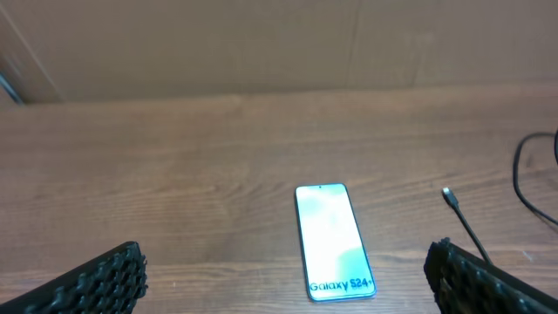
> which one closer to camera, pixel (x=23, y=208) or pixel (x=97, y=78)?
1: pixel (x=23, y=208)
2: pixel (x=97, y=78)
1
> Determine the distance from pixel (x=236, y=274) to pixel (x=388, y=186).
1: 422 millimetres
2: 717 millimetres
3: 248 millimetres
3
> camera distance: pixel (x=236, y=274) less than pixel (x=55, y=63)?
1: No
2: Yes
2
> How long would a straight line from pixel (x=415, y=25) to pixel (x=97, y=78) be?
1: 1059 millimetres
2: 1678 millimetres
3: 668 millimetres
3
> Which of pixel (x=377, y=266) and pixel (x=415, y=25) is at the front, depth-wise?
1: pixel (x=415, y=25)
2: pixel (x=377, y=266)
2
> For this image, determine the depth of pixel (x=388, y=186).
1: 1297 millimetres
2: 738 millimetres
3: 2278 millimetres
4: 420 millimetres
4
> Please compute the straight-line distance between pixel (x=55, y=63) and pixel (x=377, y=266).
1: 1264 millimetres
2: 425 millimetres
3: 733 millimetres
3
